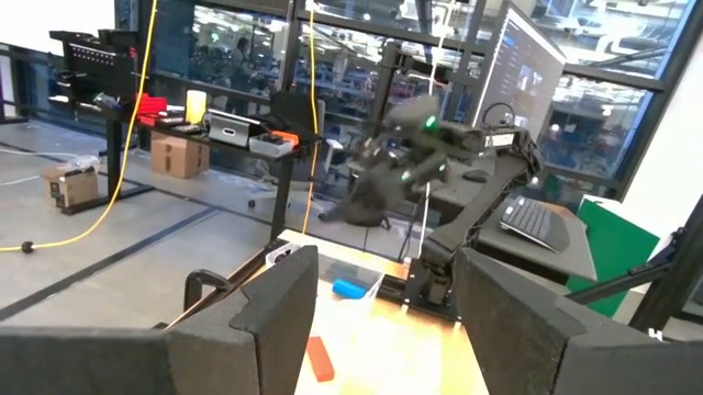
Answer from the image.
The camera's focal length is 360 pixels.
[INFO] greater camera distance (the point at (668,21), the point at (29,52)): The point at (29,52).
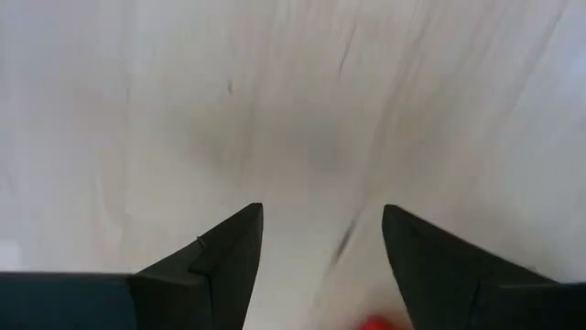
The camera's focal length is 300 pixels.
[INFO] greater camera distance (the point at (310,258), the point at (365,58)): The point at (310,258).
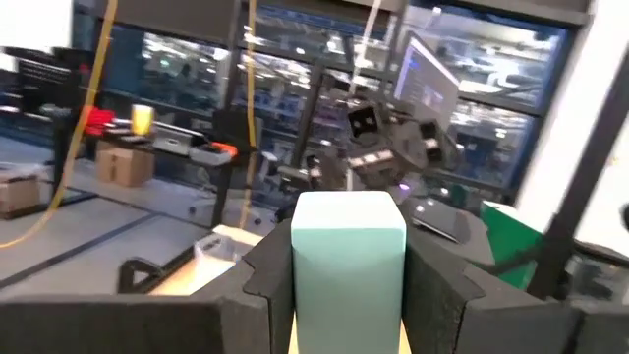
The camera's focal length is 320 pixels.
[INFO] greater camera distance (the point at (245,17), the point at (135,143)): The point at (245,17).
